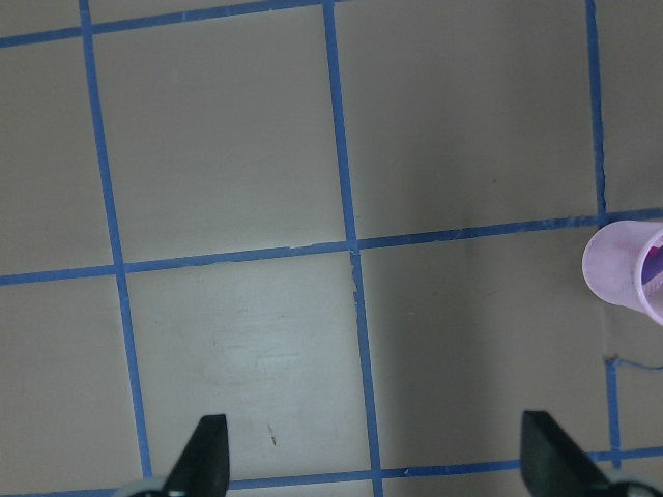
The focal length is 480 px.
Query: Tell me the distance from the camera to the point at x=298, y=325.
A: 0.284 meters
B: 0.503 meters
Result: B
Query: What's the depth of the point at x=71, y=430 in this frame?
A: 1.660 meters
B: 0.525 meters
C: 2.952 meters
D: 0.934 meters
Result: B
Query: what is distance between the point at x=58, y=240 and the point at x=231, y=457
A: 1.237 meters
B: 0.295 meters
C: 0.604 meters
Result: B
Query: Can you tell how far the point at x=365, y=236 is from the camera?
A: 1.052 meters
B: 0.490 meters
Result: B
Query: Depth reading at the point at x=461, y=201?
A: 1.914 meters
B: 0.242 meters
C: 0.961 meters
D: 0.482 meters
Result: D
